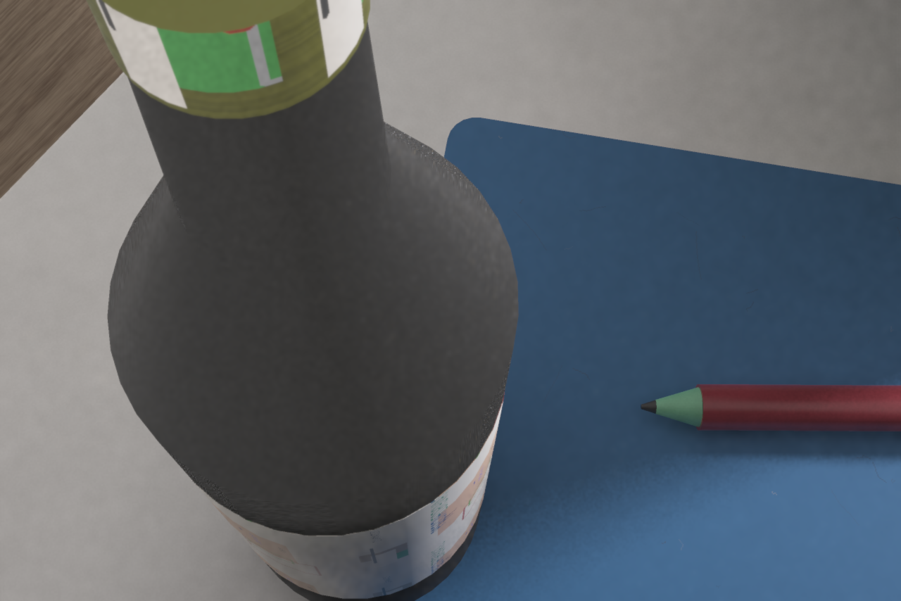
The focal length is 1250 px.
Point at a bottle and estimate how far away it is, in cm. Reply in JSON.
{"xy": [307, 295], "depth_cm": 18.0}
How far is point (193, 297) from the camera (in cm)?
18.7
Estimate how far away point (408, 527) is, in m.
0.266
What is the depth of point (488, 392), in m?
0.223
